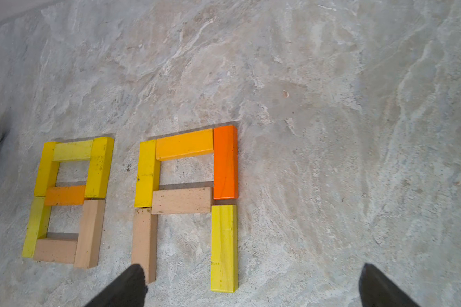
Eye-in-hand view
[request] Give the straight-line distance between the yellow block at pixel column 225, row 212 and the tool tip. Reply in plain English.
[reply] Straight-line range from the fingertips to the yellow block at pixel column 225, row 212: 7.6 inches.
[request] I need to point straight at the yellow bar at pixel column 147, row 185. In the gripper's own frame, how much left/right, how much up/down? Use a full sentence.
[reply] In the end effector's frame, pointing the fingers straight at the yellow bar at pixel column 147, row 185 calls for a shift of 5.8 inches to the left and 4.4 inches down.
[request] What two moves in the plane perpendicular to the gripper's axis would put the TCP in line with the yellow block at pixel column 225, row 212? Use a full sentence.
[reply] The alignment correction needed for the yellow block at pixel column 225, row 212 in the gripper's frame is 1.2 inches to the left and 4.4 inches down.
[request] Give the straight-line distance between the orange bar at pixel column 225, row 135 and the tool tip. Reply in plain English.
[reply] Straight-line range from the fingertips to the orange bar at pixel column 225, row 135: 8.9 inches.
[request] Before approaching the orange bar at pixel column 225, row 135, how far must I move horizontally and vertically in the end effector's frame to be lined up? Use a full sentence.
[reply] The alignment correction needed for the orange bar at pixel column 225, row 135 in gripper coordinates is 1.3 inches to the left and 1.7 inches down.
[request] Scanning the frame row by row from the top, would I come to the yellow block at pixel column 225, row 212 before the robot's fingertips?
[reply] Yes.
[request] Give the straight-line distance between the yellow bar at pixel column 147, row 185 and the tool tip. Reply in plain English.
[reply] Straight-line range from the fingertips to the yellow bar at pixel column 147, row 185: 10.9 inches.
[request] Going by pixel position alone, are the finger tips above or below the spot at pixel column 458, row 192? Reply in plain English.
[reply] The finger tips appear below the spot at pixel column 458, row 192 in the photo.
